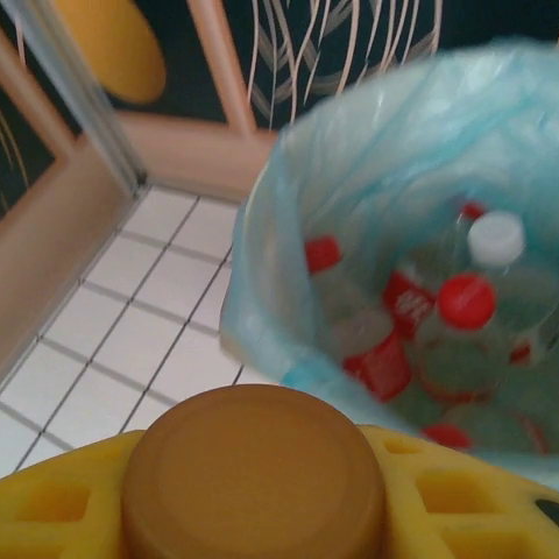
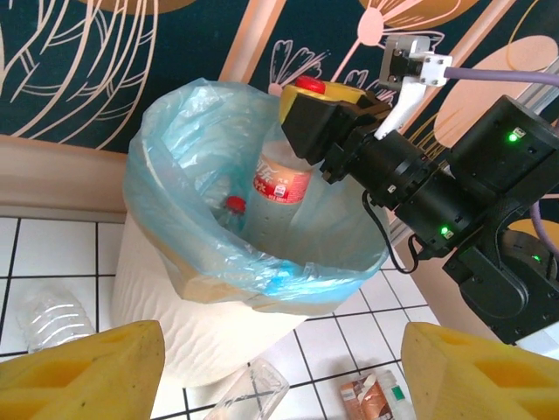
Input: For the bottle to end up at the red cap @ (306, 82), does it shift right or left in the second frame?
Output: right
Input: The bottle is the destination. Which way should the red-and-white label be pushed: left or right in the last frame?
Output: left
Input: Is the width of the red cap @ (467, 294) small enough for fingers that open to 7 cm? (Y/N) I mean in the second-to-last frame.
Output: Y
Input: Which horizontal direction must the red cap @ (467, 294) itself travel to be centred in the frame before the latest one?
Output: left
